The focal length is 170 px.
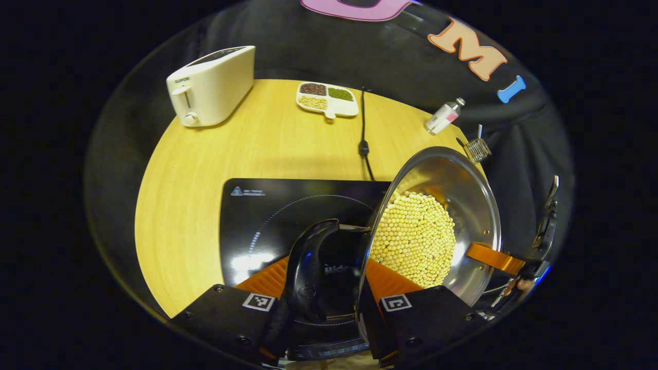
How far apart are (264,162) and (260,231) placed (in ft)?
0.454

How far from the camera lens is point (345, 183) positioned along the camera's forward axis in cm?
21.3

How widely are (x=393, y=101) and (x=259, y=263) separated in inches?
25.70

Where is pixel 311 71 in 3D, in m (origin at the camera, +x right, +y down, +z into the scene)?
(-0.054, -0.410, 0.387)

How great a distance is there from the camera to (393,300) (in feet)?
0.199

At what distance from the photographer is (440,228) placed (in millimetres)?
193

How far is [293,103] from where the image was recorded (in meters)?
0.343

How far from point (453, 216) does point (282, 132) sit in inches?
13.59

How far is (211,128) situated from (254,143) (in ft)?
0.386

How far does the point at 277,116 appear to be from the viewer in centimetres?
31.0

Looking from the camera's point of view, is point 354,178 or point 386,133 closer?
point 354,178

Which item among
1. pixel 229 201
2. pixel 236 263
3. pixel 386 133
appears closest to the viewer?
pixel 236 263

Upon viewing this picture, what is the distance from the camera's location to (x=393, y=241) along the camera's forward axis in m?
0.167

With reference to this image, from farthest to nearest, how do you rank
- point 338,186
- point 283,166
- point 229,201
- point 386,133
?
1. point 386,133
2. point 283,166
3. point 338,186
4. point 229,201

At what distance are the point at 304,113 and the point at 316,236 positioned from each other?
0.327 meters

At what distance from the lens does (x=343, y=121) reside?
13.96 inches

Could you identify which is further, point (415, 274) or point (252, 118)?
point (252, 118)

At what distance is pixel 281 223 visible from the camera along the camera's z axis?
173 mm

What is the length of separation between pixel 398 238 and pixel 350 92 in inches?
17.94

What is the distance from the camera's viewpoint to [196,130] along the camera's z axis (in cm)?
23.9

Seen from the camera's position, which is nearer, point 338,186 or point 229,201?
point 229,201

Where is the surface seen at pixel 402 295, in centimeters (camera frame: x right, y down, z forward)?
(3.9, 6.5, 6.3)

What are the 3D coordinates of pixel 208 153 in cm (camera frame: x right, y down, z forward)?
(-21.2, -6.8, 22.9)
